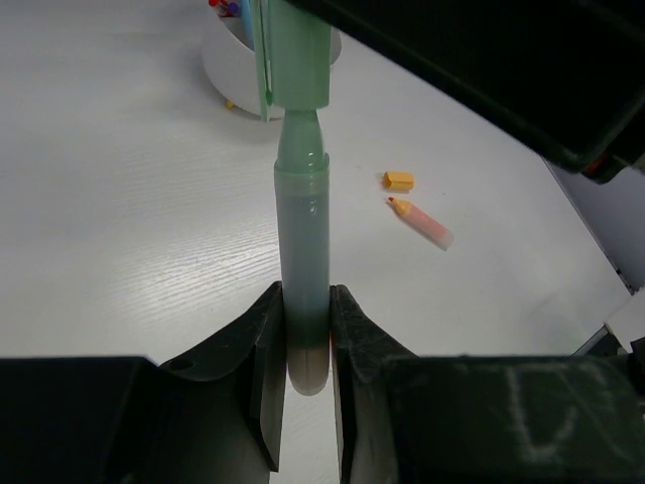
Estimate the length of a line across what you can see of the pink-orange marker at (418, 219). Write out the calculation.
Physical size ≈ 10.4 cm
Edge pixels: (390, 197), (451, 244)
Size in the image = √((451 - 390)² + (244 - 197)²) = 77 px
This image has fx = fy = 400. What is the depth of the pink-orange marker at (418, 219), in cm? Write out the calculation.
Distance from the camera = focal length · physical size / size in the image = 400 · 10.4 / 77 = 54.0 cm
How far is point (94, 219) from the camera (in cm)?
34.3
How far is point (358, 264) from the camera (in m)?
0.447
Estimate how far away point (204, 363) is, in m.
0.075
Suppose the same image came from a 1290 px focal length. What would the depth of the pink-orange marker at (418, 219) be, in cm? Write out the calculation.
Distance from the camera = focal length · physical size / size in the image = 1290 · 10.4 / 77 = 174.2 cm
